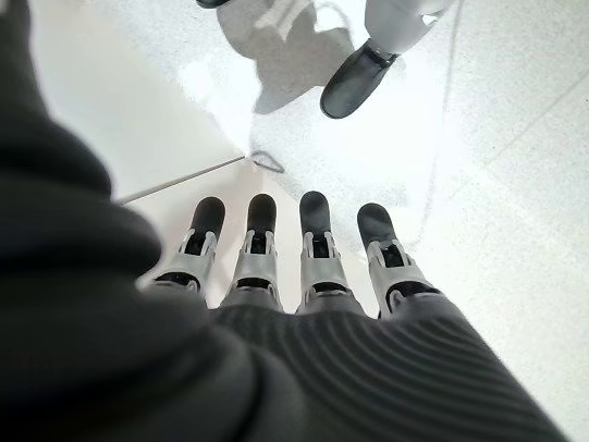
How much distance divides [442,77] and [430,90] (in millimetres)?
25

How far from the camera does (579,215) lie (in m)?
0.564

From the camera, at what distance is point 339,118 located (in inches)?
20.76

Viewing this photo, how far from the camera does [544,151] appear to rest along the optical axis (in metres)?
0.544

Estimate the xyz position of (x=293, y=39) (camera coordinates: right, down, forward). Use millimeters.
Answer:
(-2, -292, 515)

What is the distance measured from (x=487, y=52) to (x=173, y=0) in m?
0.499

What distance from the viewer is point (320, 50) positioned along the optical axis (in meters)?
0.518

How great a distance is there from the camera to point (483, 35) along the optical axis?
0.509 metres

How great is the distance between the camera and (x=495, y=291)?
595 millimetres

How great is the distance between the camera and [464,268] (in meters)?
0.589

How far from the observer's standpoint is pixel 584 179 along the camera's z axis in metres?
0.551

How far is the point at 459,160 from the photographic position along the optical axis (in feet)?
1.806

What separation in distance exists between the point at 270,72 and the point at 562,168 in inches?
19.04

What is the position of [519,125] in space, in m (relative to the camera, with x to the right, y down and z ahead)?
(0.345, -0.148, 0.536)

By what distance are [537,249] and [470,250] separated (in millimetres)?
102

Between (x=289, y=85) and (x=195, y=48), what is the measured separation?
0.556ft

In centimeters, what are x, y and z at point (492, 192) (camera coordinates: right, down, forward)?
(31.6, -4.7, 56.0)
